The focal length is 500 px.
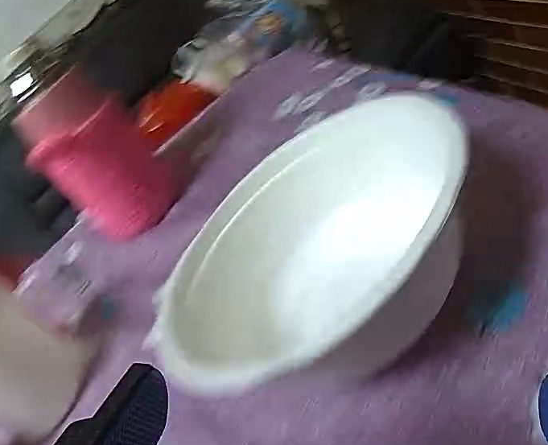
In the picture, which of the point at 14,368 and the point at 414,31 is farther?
the point at 414,31

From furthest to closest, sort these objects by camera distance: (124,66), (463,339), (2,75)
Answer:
1. (124,66)
2. (2,75)
3. (463,339)

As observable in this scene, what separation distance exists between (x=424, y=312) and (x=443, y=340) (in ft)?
0.096

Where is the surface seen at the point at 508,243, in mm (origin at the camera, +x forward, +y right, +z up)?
(201, 103, -9)

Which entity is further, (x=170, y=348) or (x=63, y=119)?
(x=63, y=119)

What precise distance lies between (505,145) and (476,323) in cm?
10.6

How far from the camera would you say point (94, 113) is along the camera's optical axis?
36.8cm

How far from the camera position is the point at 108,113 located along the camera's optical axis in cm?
37.6

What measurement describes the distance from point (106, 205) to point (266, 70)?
22.7 cm

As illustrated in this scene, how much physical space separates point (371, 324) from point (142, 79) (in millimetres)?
1266

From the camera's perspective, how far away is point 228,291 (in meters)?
0.246

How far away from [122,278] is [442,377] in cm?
28.1

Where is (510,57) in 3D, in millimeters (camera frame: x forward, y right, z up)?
(902, 481, 349)

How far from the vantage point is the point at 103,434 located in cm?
8.7

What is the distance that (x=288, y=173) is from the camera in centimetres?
26.5

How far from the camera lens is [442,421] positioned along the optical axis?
0.560 feet

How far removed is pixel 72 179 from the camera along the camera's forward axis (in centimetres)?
38.0

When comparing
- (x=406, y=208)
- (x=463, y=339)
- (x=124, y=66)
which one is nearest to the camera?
(x=463, y=339)

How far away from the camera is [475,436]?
6.26 inches

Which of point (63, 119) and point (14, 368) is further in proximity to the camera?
point (63, 119)

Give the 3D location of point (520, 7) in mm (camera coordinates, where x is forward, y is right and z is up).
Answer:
(776, 445, 408)

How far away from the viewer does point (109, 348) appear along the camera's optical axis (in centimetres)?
33.5

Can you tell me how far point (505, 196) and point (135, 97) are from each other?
1.221m
